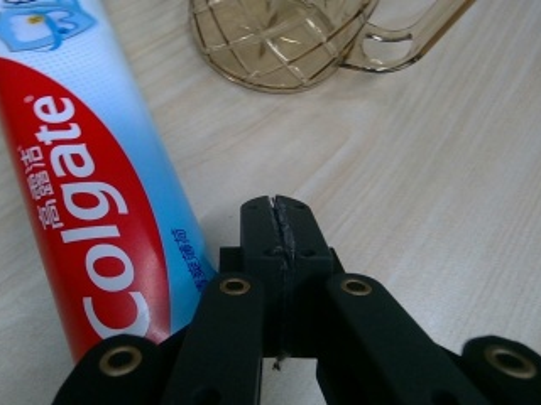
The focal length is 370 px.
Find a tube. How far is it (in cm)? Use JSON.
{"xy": [80, 181], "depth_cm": 9.6}
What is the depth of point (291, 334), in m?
0.080
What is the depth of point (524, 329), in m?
0.125
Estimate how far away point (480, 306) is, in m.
0.126
